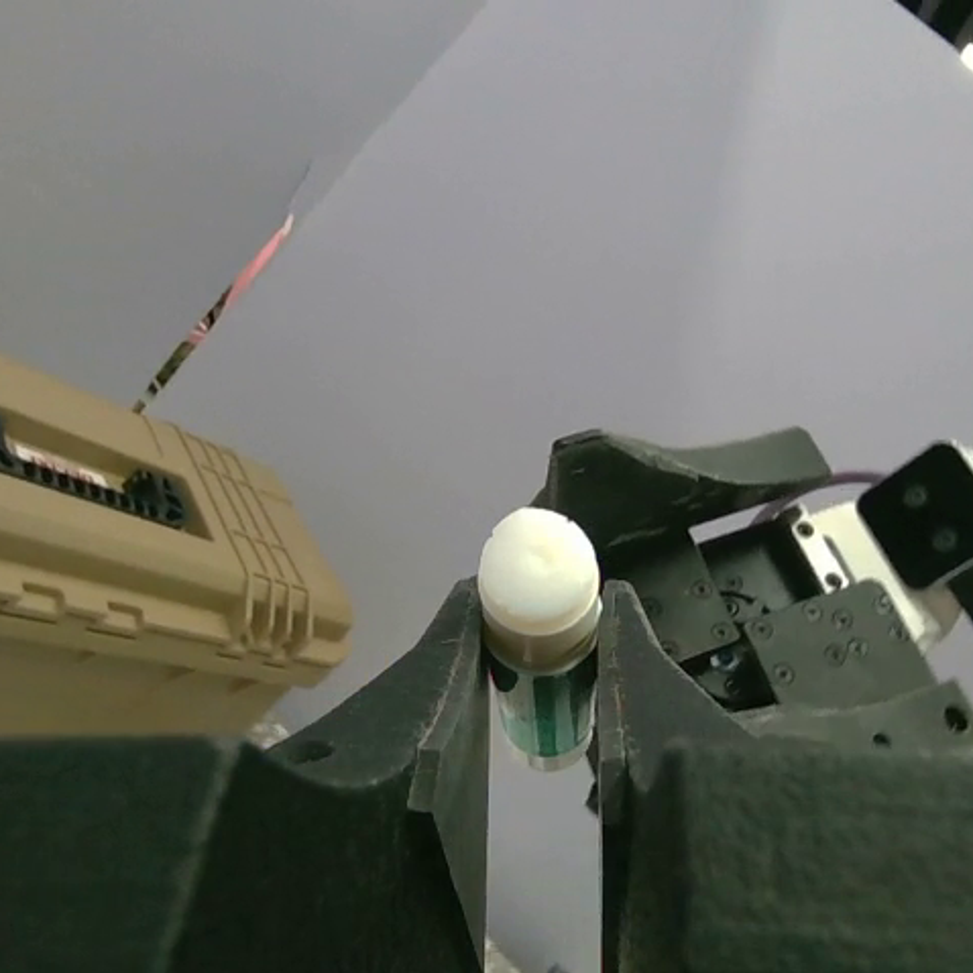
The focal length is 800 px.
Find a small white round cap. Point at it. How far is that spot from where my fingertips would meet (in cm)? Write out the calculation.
Where the fingertips would meet: pixel (550, 599), depth ≈ 14.9 cm
Small white round cap: pixel (536, 579), depth ≈ 11.2 cm
Ahead = object depth - fingertip depth = 11.2 - 14.9 = -3.7 cm
Right of the fingertips ≈ 0.0 cm
Down from the fingertips ≈ -0.7 cm
Total distance = sqrt(ahead^2 + right^2 + down^2) = sqrt((-3.7)^2 + 0.0^2 + (-0.7)^2) = 3.8 cm
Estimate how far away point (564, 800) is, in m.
0.833
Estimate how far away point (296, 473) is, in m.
0.874
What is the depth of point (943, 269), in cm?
74.7
